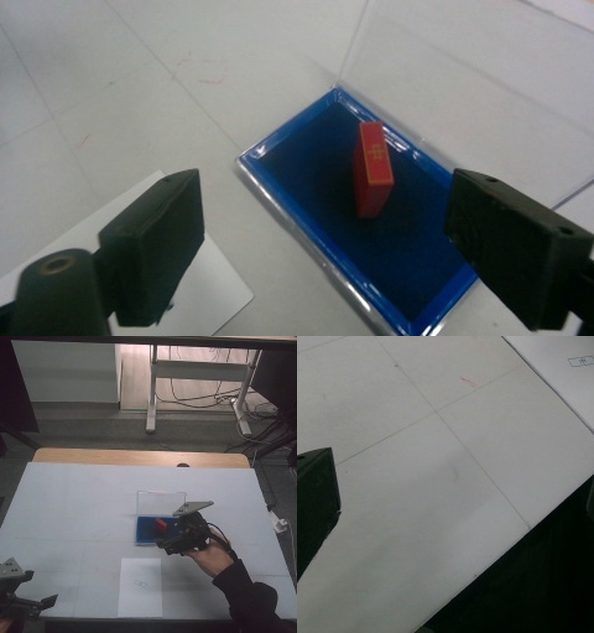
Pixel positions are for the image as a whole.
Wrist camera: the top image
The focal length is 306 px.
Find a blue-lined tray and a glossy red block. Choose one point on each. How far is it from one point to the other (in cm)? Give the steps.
Blue-lined tray: at (330, 231), depth ≈ 15.8 cm
Glossy red block: at (371, 168), depth ≈ 12.8 cm
Offset across the image ≈ 3.6 cm
Depth offset = 15.8 - 12.8 = 3.0 cm
Distance = sqrt(offset across the image^2 + depth offset^2) = sqrt(3.6^2 + 3.0^2) = 4.7 cm
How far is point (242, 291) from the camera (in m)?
0.161
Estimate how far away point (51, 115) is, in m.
0.235
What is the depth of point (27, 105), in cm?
24.2
